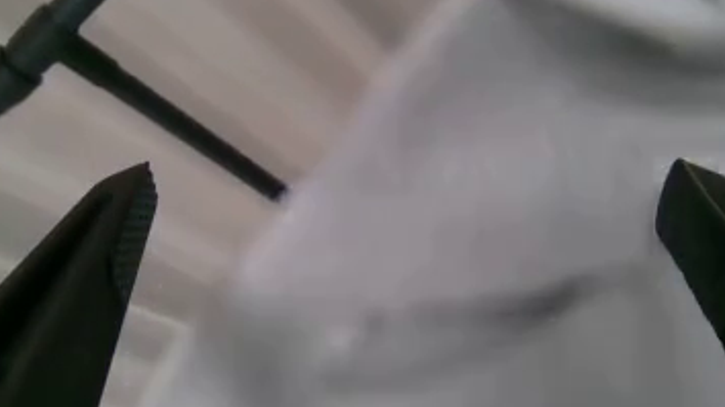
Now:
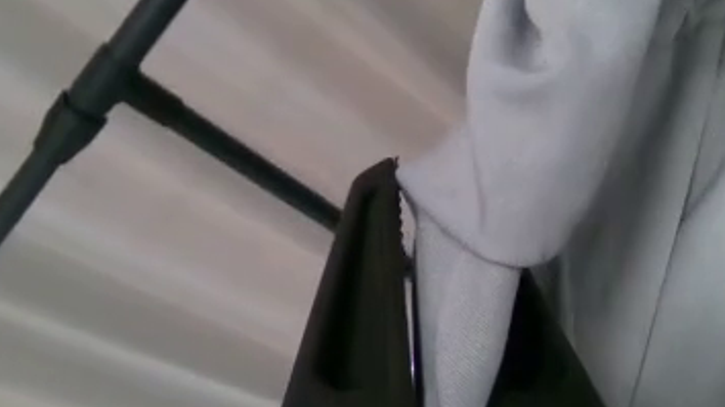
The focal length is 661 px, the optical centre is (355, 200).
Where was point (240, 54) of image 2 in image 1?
[194, 5]
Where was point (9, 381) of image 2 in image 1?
out of view
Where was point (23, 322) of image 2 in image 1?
out of view
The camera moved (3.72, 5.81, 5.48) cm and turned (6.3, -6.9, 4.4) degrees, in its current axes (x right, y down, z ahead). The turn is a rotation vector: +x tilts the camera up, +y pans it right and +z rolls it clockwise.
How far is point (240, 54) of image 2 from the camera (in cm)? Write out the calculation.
Same point in image 1: (194, 5)
Lens distortion: small
Corrected for the turn = (194, 5) rotated by (-6.3, 6.9, -4.4) degrees = (268, 94)
Disparity in y = 94 - 54 = 40 px
Pixels from centre = 94 - 200 = -106 px
Depth = (focal length * move down - pixels from centre * move ahead) / disparity = (661 * 5.81 - (-106) * 5.48) / 40 = (3840.41 - (-580.88)) / 40 = 4421.29 / 40 = 110.5 cm
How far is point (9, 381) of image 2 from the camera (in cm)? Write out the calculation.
Same point in image 1: out of view, so can't triangulate
Depth by eye: about 124.0 cm
